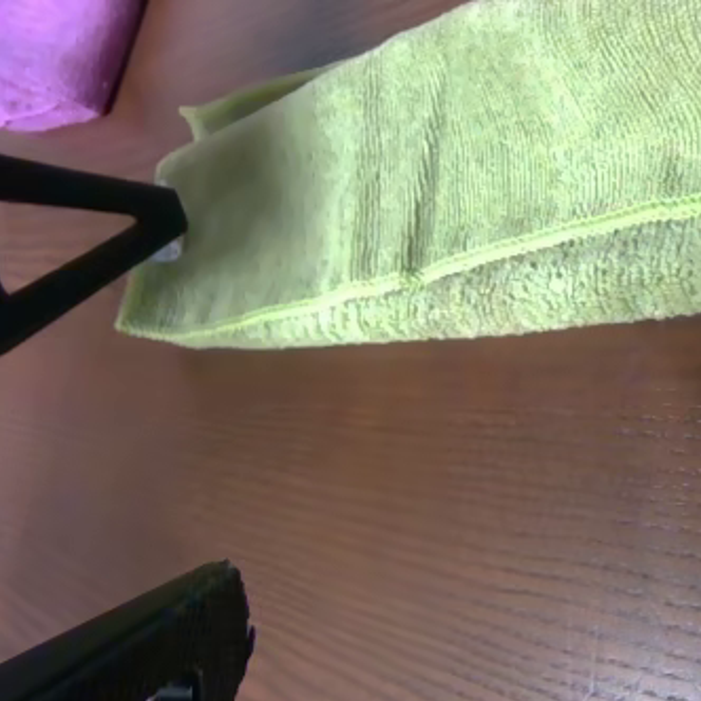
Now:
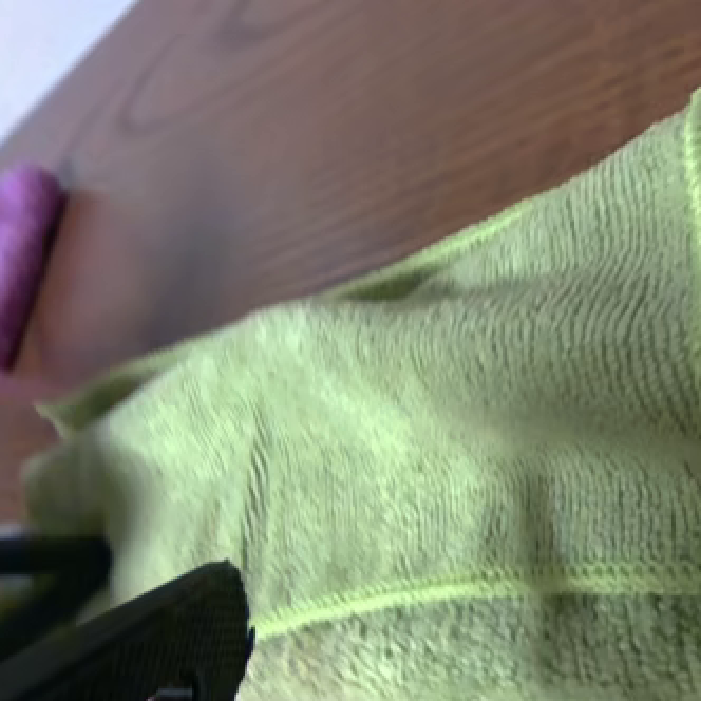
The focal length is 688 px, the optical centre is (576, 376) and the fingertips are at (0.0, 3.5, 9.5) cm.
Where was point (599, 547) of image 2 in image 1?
out of view
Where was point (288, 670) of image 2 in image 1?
[460, 299]
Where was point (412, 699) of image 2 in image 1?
[578, 306]
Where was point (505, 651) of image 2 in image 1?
[671, 257]
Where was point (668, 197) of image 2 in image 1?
out of view
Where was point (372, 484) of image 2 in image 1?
[549, 152]
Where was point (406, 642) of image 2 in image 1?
[575, 266]
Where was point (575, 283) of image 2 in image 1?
out of view
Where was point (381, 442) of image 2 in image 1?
[562, 113]
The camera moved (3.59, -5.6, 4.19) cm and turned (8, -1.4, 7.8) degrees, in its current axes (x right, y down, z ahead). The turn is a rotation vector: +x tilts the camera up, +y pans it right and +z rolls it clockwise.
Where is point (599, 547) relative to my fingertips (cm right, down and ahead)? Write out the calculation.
Match in image 1: out of view, so can't triangulate
Depth ~ 11.0 cm
Right of the camera = (x - centre x) * depth / focal length = (599 - 576) * 11.0 / 688 = 0.4 cm
Down from the camera = (y - centre y) * depth / focal length = (547 - 376) * 11.0 / 688 = 2.7 cm
From the fingertips = (right, down, depth) - fingertips = (0.4, 2.7, 11.0) - (0.0, 3.5, 9.5) = (0.4, -0.8, 1.5) cm
Between the fingers? no
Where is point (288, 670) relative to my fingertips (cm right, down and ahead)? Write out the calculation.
Match in image 1: (460, 299)
Lens distortion: small
Without the rotation = (460, 299) rotated by (-8, 1.4, -7.8) degrees = (475, 410)
Shift in y = 410 - 670 = -260 px
Pixels from centre = 410 - 376 = 34 px
Depth = (focal length * move down - pixels from centre * move ahead) / shift = (688 * (-5.6) - 34 * 4.19) / (-260) = (-3852.8 - 142.46) / (-260) = -3995.26 / (-260) = 15.4 cm
Right of the camera = (x - centre x) * depth / focal length = (288 - 576) * 15.4 / 688 = -6.4 cm
Down from the camera = (y - centre y) * depth / focal length = (670 - 376) * 15.4 / 688 = 6.6 cm
From the fingertips = (right, down, depth) - fingertips = (-6.4, 6.6, 15.4) - (0.0, 3.5, 9.5) = (-6.4, 3.1, 5.9) cm
Between the fingers? no
